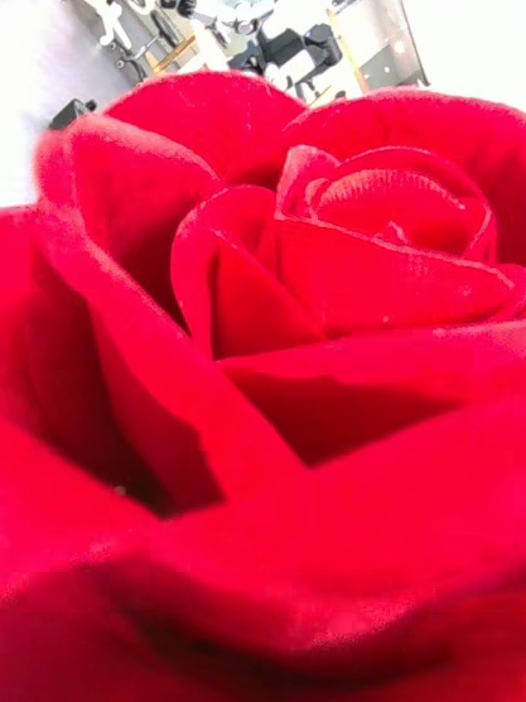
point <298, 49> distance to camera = 232 cm
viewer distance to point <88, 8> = 425 cm
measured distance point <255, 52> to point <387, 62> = 402 cm
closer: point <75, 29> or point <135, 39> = point <75, 29>
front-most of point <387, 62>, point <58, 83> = point <58, 83>
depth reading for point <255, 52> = 242 cm
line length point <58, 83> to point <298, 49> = 159 cm
